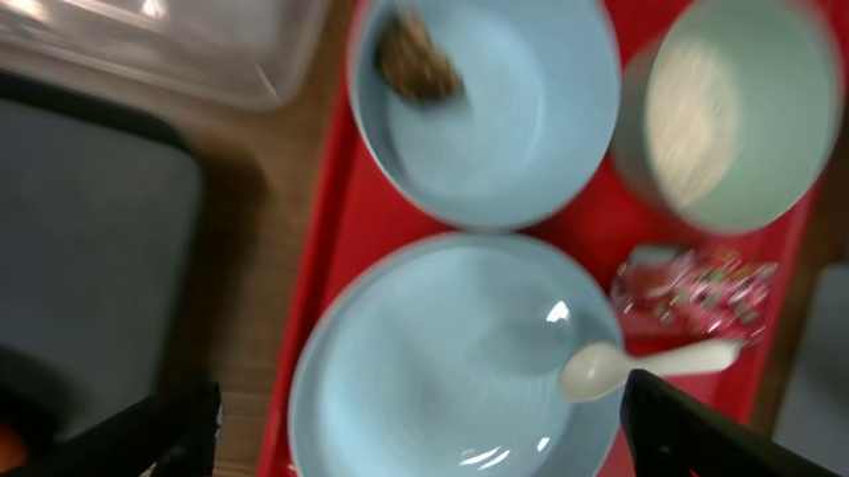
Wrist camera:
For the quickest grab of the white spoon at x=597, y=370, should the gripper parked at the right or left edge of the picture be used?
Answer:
right
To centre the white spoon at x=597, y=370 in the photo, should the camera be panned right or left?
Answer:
right
